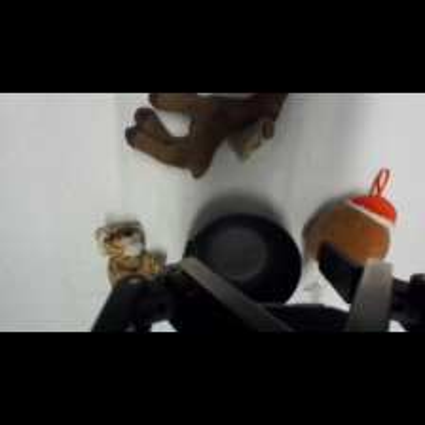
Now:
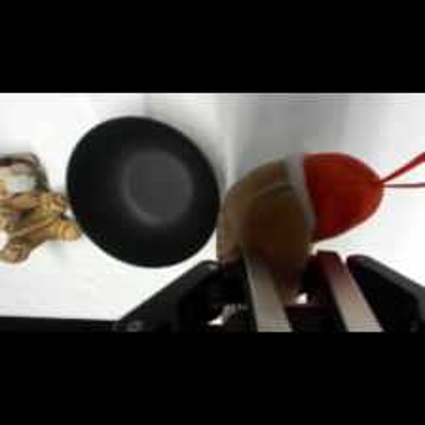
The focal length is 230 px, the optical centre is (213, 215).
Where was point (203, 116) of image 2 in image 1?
[280, 207]
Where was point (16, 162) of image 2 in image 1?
[134, 232]
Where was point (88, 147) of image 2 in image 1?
[205, 230]
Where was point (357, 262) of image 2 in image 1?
on the gripper
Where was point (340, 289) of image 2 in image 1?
on the gripper
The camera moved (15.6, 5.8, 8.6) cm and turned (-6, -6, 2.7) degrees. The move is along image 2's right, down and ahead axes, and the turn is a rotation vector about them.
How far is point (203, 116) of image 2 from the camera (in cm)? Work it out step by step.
In image 1: (280, 207)
Lens distortion: small
Without the rotation = (280, 207) rotated by (6, 6, -2.7) degrees = (307, 178)
Parallax in x = 307 - 203 = 104 px
Pixels from centre = 307 - 213 = 94 px
Depth = (focal length · move right - pixels from centre · move ahead) / parallax = (230 · 15.6 - 94 · 8.6) / 104 = (3588 - 808.4) / 104 = 2779.6 / 104 = 26.7 cm
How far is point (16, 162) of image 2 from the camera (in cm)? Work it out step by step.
In image 1: (134, 232)
Lens distortion: small
Without the rotation = (134, 232) rotated by (6, 6, -2.7) degrees = (161, 211)
Parallax in x = 161 - 16 = 145 px
Pixels from centre = 161 - 213 = -52 px
Depth = (focal length · move right - pixels from centre · move ahead) / parallax = (230 · 15.6 - (-52) · 8.6) / 145 = (3588 - (-447.2)) / 145 = 4035.2 / 145 = 27.8 cm
